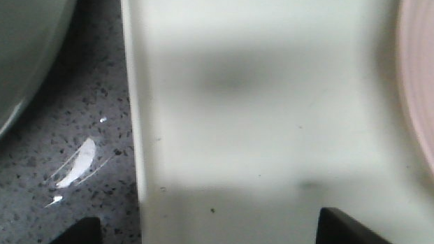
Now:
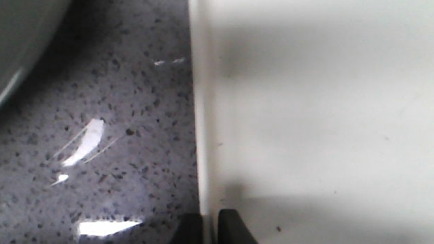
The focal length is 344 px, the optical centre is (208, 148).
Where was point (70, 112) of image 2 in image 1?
[64, 137]
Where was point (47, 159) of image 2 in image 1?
[45, 179]
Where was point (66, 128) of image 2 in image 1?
[61, 151]
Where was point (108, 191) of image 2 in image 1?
[100, 206]
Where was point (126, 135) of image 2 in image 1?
[114, 155]
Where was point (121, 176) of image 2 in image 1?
[112, 192]
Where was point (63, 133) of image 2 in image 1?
[59, 155]
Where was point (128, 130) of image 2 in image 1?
[116, 150]
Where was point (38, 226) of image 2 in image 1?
[38, 241]
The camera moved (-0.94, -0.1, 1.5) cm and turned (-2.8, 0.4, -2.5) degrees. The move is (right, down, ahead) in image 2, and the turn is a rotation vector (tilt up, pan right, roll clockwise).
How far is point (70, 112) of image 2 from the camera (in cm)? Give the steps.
Same point in image 1: (64, 137)
Lens distortion: small
With the camera's turn undone = (64, 137) rotated by (2.8, -0.4, 2.5) degrees = (62, 114)
Parallax in x = 62 - 70 = -8 px, too small to triangulate
Depth by eye ≈ 13.2 cm
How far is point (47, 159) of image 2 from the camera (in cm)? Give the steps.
Same point in image 1: (45, 179)
Lens distortion: small
With the camera's turn undone = (45, 179) rotated by (2.8, -0.4, 2.5) degrees = (42, 155)
Parallax in x = 42 - 47 = -5 px, too small to triangulate
Depth by eye ≈ 13.2 cm
